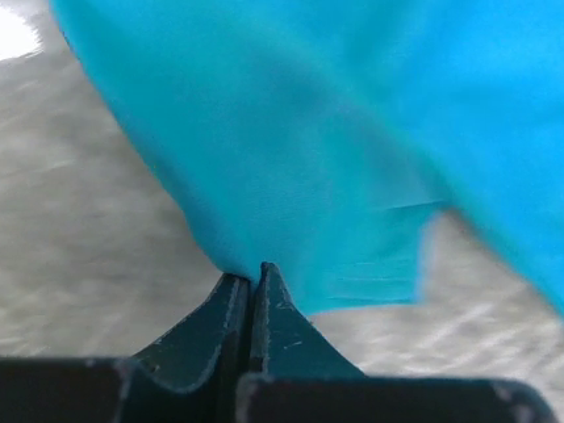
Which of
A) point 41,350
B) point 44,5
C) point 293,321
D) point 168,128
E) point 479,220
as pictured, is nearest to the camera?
point 293,321

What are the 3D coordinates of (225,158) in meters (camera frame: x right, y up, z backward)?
(-0.020, 0.019, -0.181)

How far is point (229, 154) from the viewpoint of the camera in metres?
0.181

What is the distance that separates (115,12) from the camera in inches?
5.89

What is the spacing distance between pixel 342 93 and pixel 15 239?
0.405 feet

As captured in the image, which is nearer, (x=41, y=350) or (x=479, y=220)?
(x=41, y=350)

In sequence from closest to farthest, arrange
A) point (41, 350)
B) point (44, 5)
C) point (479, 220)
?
1. point (44, 5)
2. point (41, 350)
3. point (479, 220)

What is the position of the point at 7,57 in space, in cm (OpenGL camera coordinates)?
(-8.0, 4.5, -14.8)

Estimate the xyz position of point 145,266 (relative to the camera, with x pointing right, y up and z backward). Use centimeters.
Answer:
(-5.1, -2.1, -19.3)

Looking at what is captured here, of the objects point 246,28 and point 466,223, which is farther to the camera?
point 466,223

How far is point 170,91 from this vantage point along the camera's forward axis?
165 millimetres

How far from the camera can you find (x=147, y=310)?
20.3 cm

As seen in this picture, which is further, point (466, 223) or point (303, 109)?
point (466, 223)

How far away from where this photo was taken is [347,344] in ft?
0.798

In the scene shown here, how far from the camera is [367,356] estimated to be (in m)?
0.251

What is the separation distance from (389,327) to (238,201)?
0.106m

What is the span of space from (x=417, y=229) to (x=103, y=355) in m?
0.140

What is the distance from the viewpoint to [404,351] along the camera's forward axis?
257mm

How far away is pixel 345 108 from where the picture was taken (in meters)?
0.183

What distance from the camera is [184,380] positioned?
69 millimetres

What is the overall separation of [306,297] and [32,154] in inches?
4.65

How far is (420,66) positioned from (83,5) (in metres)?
0.114

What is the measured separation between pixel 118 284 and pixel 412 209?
120 millimetres
